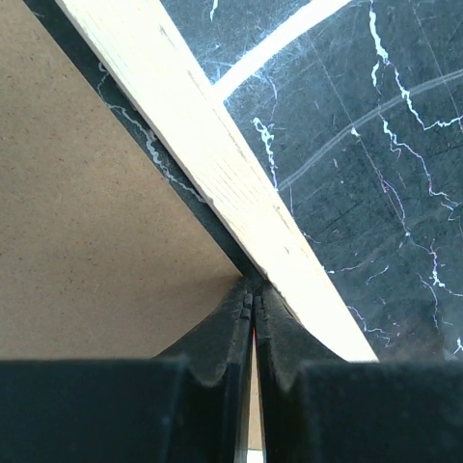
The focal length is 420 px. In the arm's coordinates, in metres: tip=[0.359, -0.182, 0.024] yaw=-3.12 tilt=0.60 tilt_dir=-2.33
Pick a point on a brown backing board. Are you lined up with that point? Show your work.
Brown backing board: pixel (40, 256)
Spot straight below the gripper: (249, 281)
Error right in the picture ≈ -0.063 m
Error up in the picture ≈ 0.027 m
Picture right, in the arm's axes = (cos(yaw), sin(yaw)) = (cos(-3.12), sin(-3.12)) = (-1.000, -0.022)
Picture up, in the arm's axes = (-sin(yaw), cos(yaw)) = (0.022, -1.000)
Move = error right · picture right + error up · picture up = -0.063 · (-1.000, -0.022) + 0.027 · (0.022, -1.000) = (0.064, -0.026) m
New position = tip + move = (0.359, -0.182) + (0.064, -0.026) = (0.423, -0.208) m
Length of the move = √(0.064² + (-0.026)²) = 0.069 m
Lined up (within 0.02 m)? 0.069 ≥ 0.02, so no
